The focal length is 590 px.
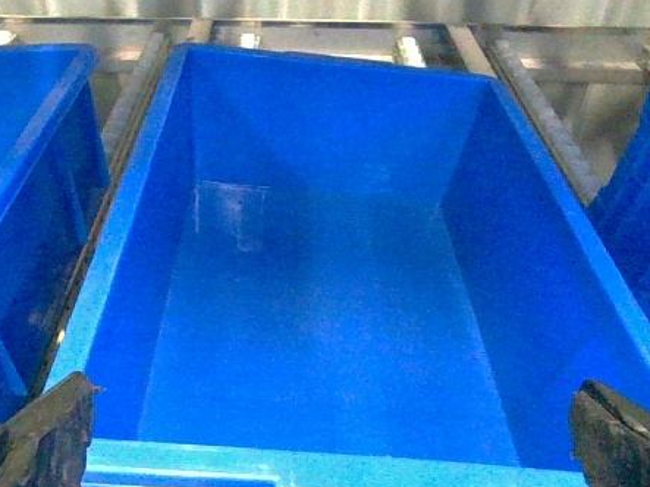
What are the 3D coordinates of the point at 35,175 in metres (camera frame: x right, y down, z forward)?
(-0.237, -0.056, 0.462)

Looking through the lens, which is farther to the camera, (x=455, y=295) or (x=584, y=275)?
(x=455, y=295)

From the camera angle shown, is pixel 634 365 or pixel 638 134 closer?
pixel 634 365

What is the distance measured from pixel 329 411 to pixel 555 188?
26.3 cm

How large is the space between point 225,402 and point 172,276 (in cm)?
16.3

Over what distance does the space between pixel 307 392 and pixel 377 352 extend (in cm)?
8.3

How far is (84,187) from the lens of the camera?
57.1 cm

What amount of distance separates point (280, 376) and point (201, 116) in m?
0.33

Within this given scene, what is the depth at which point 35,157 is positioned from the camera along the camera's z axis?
44.7 centimetres

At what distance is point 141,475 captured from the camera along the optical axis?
0.26 meters

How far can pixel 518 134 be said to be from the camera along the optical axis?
0.58m

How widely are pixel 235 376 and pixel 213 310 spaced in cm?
8.4

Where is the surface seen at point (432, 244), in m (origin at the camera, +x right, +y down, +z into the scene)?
(0.122, 0.001, 0.688)

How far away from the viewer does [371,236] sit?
27.02 inches

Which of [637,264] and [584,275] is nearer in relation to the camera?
[584,275]

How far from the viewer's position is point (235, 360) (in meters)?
0.52

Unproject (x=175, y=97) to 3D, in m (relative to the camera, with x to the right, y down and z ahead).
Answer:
(-0.147, -0.143, 0.569)

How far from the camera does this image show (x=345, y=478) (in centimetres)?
26.4

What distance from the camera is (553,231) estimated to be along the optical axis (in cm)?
48.0

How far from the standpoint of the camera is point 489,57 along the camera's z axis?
1001mm

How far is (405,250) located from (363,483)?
1.413 feet
